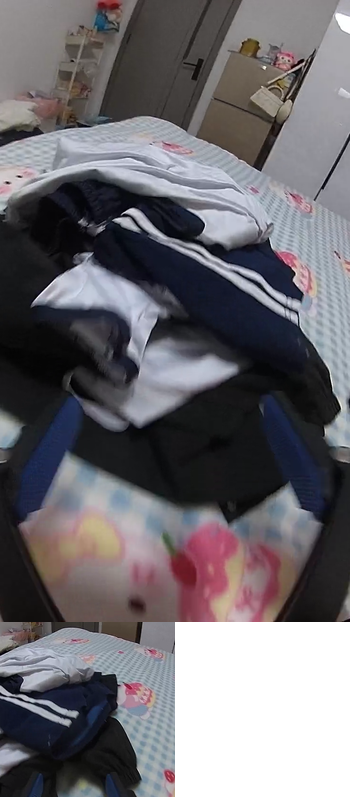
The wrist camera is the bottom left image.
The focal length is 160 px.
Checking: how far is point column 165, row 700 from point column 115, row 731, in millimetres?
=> 293 millimetres
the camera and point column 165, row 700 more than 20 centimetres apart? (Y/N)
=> Y
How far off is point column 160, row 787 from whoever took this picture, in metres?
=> 0.242 metres
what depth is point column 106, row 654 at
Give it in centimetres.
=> 74.3 centimetres
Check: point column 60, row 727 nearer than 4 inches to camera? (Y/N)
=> N
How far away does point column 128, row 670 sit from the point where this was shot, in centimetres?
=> 64.0 centimetres
